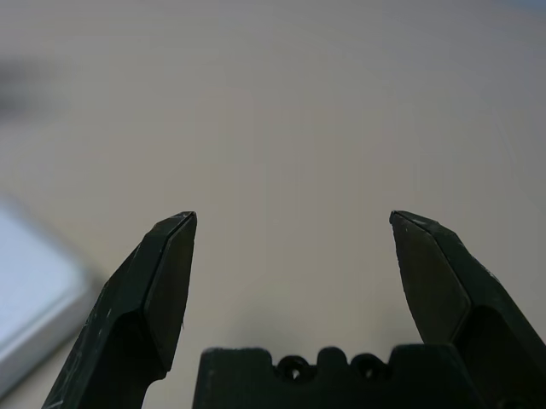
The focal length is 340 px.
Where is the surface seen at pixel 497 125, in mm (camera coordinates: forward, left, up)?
(369, -255, 86)

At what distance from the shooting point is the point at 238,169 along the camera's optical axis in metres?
0.28

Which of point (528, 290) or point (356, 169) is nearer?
point (528, 290)

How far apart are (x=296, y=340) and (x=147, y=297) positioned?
130mm

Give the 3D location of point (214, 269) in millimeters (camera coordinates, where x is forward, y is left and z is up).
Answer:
(213, 34, -42)

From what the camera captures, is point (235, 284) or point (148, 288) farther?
point (235, 284)

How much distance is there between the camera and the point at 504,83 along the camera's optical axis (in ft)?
1.47

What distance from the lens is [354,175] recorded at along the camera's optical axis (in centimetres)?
28.8

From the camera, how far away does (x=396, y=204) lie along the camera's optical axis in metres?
0.27

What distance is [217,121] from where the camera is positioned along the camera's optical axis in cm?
32.6

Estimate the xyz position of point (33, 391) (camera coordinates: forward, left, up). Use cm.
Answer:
(15.7, 11.0, -8.9)

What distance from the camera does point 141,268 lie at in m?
0.08

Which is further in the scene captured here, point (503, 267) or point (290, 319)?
point (503, 267)

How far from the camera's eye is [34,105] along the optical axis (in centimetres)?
31.6

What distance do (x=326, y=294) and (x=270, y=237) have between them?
0.05 meters

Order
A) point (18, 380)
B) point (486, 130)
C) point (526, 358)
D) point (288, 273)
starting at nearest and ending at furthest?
point (526, 358)
point (18, 380)
point (288, 273)
point (486, 130)

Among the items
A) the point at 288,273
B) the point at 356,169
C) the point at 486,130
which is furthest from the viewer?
the point at 486,130

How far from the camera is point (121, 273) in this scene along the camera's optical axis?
8.3cm

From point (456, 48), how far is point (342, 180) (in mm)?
396

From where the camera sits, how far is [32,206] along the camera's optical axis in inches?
8.84

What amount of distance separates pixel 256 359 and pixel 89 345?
34mm

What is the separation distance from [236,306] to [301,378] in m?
0.14

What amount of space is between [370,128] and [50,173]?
28.8 centimetres
